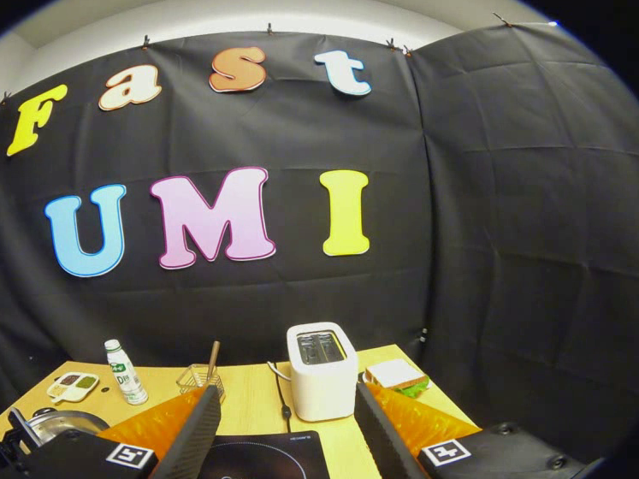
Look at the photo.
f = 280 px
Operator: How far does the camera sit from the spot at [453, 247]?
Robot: Around 0.963 metres.
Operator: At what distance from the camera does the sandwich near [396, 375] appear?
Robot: Approximately 0.517 metres.
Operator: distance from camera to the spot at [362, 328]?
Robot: Maybe 0.951 metres.
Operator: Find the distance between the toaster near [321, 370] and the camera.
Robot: It's 0.423 metres away.
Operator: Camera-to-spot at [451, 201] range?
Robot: Maybe 0.973 metres.
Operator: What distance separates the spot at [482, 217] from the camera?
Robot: That's 0.858 metres.
